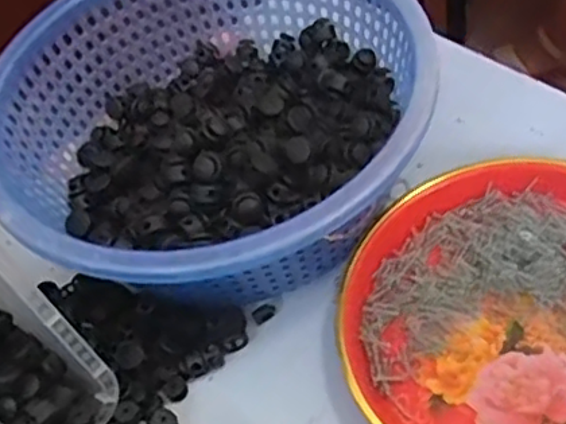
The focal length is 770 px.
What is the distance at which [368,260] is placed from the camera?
1.574ft

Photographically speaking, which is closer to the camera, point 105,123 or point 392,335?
point 392,335

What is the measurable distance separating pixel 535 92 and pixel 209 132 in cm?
25.3

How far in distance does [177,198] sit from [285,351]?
0.370 ft

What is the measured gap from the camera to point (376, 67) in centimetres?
52.6

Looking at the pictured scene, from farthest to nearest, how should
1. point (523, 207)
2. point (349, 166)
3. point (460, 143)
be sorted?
point (460, 143)
point (523, 207)
point (349, 166)

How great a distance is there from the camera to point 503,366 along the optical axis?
1.407ft

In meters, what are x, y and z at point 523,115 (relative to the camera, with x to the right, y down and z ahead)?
(0.181, -0.074, 0.565)

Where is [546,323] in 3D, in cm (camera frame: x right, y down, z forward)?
(15.6, 6.6, 43.8)

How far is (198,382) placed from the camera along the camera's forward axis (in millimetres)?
470

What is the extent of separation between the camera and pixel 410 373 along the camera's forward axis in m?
0.438

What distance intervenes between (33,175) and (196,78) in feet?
0.485

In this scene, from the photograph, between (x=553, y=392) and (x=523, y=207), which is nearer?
(x=553, y=392)

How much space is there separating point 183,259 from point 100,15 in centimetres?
24.6

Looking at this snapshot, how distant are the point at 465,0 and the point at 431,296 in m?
1.422

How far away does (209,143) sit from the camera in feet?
1.600

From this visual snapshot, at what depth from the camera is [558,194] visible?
48.9cm

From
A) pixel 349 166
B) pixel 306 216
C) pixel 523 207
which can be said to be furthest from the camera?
pixel 523 207

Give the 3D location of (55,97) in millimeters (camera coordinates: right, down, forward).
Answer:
(-154, -78, 558)

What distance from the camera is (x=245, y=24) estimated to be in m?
0.600

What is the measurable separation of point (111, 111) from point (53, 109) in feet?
0.141

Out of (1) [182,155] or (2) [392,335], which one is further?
(1) [182,155]

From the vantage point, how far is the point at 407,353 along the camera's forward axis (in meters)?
0.444
